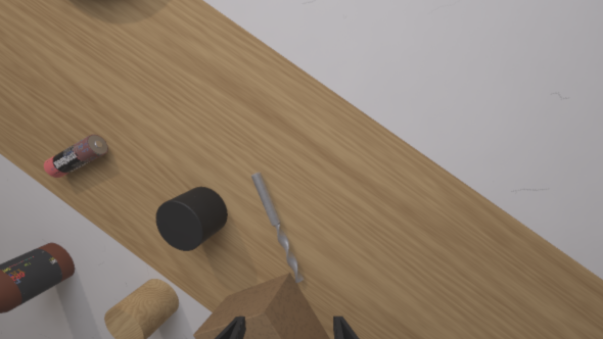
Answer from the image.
**Please say distance from gripper finger tip until the drill bit at [275, 222]. Measure in centimeters. Roughly is fine. Digits only.**
11

**Is the gripper going to be short of the cylinder at [191, 218] even after moving 20 cm in the direction it points? (yes/no)**
No.

**how much sideways and how much vertical for the gripper to target the battery
Measure in centimeters. Roughly is fine.**
19 left and 6 up

